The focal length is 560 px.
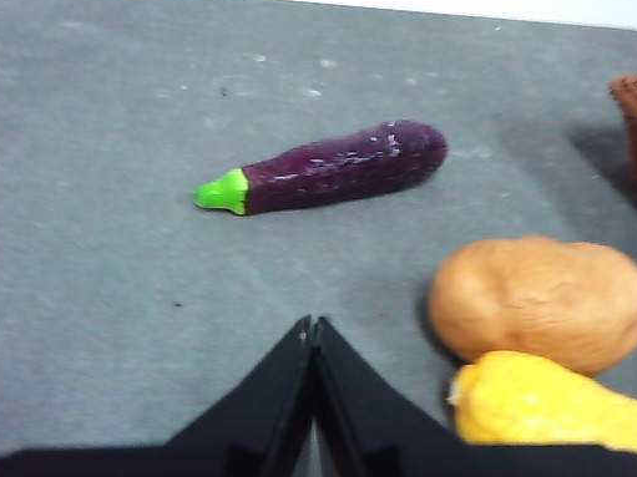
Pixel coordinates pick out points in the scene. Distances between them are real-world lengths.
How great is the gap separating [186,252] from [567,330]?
0.189m

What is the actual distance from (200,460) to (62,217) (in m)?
0.294

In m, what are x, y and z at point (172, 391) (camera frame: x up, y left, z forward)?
(-0.064, 0.061, 0.237)

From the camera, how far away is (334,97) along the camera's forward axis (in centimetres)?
48.2

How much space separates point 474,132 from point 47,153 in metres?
0.317

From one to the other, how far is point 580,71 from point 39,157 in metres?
0.524

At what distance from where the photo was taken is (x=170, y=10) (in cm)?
61.7

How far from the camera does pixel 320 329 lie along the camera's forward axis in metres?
0.123

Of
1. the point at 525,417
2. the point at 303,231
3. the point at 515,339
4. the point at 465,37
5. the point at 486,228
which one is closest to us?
the point at 525,417

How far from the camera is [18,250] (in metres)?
0.292

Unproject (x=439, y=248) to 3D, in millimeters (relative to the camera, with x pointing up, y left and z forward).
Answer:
(-6, -71, 333)

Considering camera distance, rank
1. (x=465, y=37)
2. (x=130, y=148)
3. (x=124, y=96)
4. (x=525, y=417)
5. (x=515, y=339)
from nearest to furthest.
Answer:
(x=525, y=417) < (x=515, y=339) < (x=130, y=148) < (x=124, y=96) < (x=465, y=37)

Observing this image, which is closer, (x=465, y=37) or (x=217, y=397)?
(x=217, y=397)

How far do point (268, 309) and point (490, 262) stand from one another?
10.7 cm

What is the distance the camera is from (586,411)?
0.199 m

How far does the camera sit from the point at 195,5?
2.091 ft

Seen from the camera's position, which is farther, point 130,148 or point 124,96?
point 124,96

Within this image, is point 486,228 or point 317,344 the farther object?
point 486,228

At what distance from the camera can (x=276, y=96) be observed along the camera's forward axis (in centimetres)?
47.2

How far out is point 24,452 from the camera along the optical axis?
58 millimetres

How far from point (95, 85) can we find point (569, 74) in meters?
0.459

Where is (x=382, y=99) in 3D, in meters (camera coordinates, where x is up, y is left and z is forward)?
(0.122, -0.055, 0.490)

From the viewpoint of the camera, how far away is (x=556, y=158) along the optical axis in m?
0.437
